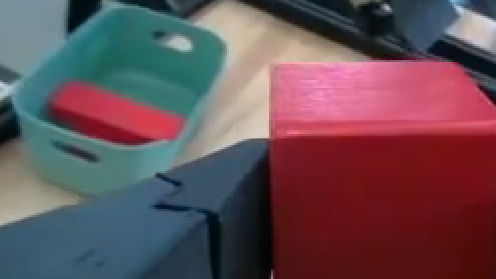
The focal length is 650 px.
**Compared to 2 in, is the blue bin wider? Write 1 for yes and 0 for no.**
1

**Estimate depth: the red block at <389, 150>. Answer in a sentence.**
Judging by eye, the red block at <389, 150> is 2.9 in from the camera.

